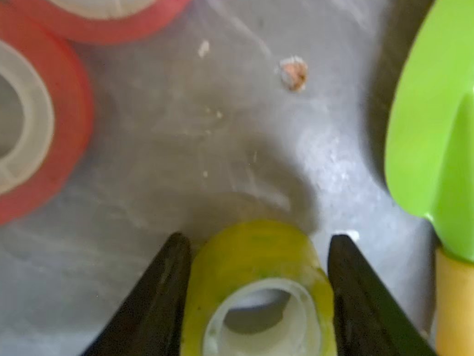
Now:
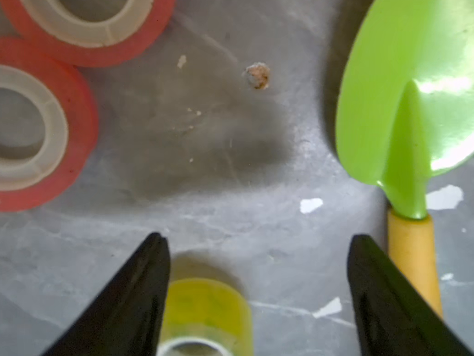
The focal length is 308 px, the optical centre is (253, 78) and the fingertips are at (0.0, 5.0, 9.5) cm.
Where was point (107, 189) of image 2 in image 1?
[96, 206]
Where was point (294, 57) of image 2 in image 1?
[338, 54]
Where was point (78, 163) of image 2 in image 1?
[63, 168]
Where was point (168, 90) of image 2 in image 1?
[185, 83]
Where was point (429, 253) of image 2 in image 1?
out of view
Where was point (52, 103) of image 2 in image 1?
[37, 87]
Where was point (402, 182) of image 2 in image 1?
[457, 216]
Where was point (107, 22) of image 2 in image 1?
out of view
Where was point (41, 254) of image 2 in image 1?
[3, 288]
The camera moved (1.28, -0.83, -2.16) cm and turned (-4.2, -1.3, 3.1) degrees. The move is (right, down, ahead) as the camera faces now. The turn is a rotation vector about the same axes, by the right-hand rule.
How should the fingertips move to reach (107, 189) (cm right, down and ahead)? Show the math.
Match in image 1: (96, 206)
Lens distortion: small
With the camera's turn undone = (96, 206) rotated by (4.2, 1.3, -3.1) degrees = (115, 187)
Shift in x = 115 - 107 = 8 px, too small to triangulate
Depth by eye ≈ 11.7 cm
Right of the camera ≈ -5.6 cm
Down from the camera ≈ 4.0 cm
From the fingertips = (right, down, depth) - fingertips = (-5.6, 4.0, 11.7) - (0.0, 5.0, 9.5) = (-5.6, -1.0, 2.2) cm
Between the fingers? no
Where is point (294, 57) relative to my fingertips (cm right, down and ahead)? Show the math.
Match in image 1: (338, 54)
Lens distortion: small
With the camera's turn undone = (338, 54) rotated by (4.2, 1.3, -3.1) degrees = (344, 26)
Shift in x = 344 - 294 = 50 px
Pixels from centre = 344 - 253 = 91 px
Depth = (focal length × move right - pixels from centre × move ahead) / shift = (308 × 1.28 - 91 × (-2.16)) / 50 = (394.24 - (-196.56)) / 50 = 590.8 / 50 = 11.8 cm
Right of the camera = (x - centre x) × depth / focal length = (294 - 253) × 11.8 / 308 = 1.6 cm
Down from the camera = (y - centre y) × depth / focal length = (57 - 78) × 11.8 / 308 = -0.8 cm
From the fingertips = (right, down, depth) - fingertips = (1.6, -0.8, 11.8) - (0.0, 5.0, 9.5) = (1.6, -5.8, 2.3) cm
Between the fingers? no
